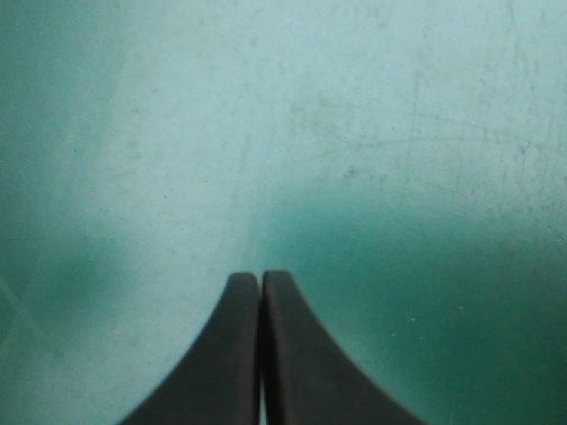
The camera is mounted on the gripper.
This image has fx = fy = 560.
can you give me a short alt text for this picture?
dark gripper fingers in front of a scuffed, plain teal-green surface.

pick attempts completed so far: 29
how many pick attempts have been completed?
29 pick attempts

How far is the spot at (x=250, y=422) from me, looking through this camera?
0.071 m

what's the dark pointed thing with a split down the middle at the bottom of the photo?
the gripper's fingers

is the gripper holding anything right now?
no, nothing that i can see

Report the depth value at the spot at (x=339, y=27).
0.278 m

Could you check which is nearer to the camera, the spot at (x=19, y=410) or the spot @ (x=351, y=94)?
the spot at (x=19, y=410)

